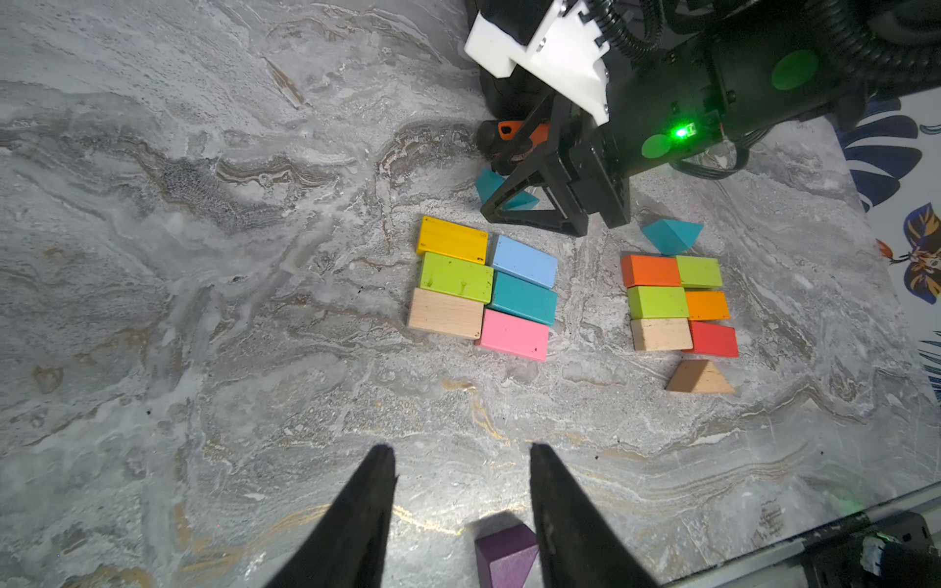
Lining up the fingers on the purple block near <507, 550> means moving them 3 centimetres to the right and 17 centimetres down.
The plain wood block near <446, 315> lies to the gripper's left.
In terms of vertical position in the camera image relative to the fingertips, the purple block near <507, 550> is further down.
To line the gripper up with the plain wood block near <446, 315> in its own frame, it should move 1 centimetre to the left and 6 centimetres down.
